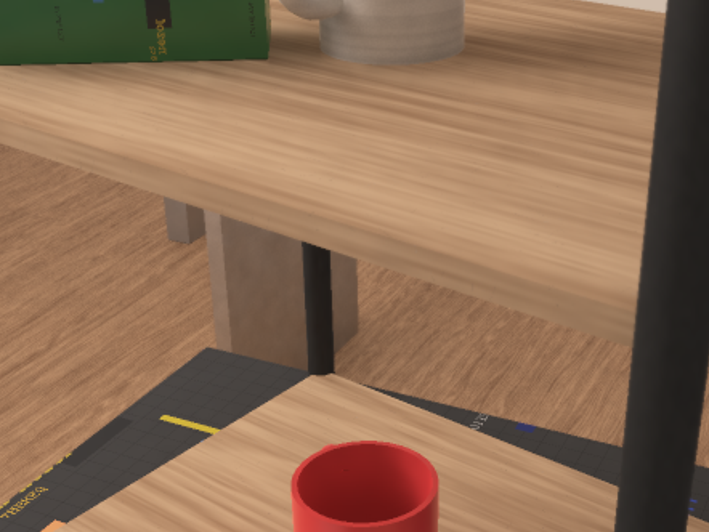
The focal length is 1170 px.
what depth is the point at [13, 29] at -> 50.8 centimetres.
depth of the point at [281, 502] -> 70.7 centimetres.
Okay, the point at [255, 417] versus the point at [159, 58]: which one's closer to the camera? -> The point at [159, 58].
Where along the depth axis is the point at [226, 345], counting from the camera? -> 229.1 centimetres.
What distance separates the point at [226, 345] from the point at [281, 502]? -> 159.6 centimetres.
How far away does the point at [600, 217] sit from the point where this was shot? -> 35.0 centimetres.
